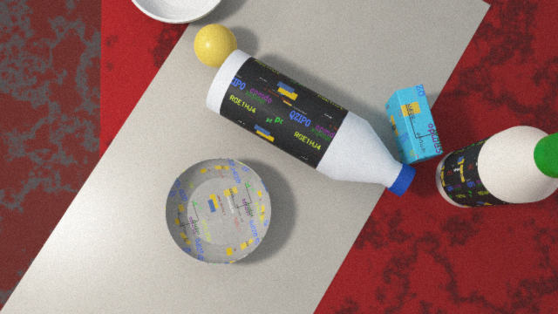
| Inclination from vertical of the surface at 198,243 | 48 deg |
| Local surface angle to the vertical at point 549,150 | 90 deg |
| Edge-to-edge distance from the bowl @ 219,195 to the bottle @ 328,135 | 3.0 centimeters |
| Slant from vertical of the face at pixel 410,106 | 90 deg |
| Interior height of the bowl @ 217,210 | 2.4 centimeters |
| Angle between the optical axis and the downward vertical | 8 deg |
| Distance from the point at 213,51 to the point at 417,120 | 20.4 centimeters |
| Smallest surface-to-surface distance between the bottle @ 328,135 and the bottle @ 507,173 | 3.0 centimeters |
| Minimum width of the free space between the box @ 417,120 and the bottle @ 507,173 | 1.3 centimeters |
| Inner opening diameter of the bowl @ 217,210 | 9.8 centimeters |
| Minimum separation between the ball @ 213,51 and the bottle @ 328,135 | 0.6 centimeters |
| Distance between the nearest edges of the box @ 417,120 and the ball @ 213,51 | 15.9 centimeters |
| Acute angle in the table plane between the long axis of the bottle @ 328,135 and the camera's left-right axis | 30 deg |
